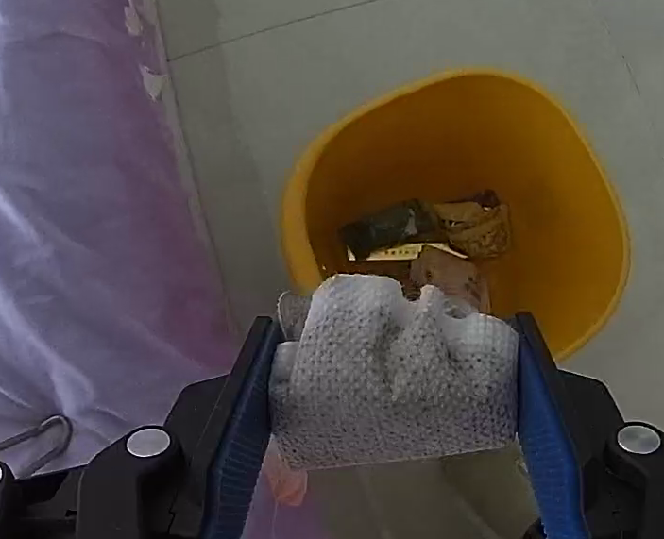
(1) Distance between the spot at pixel (208, 139) and the spot at pixel (160, 319) please
Use metres.
Solution: ~0.495 metres.
(2) What is the distance between the camera and the spot at pixel (208, 139)? Use metres.
Solution: ~0.756 metres.
(3) Please determine how far apart the spot at pixel (195, 97) and the spot at pixel (345, 389) are. Use metres.
Solution: ~0.732 metres.
(4) Report the depth value at the spot at pixel (160, 319). Use metres.
Solution: ~0.309 metres.
(5) The spot at pixel (52, 536) is how far from the camera? Use metres.
Solution: ~0.072 metres.
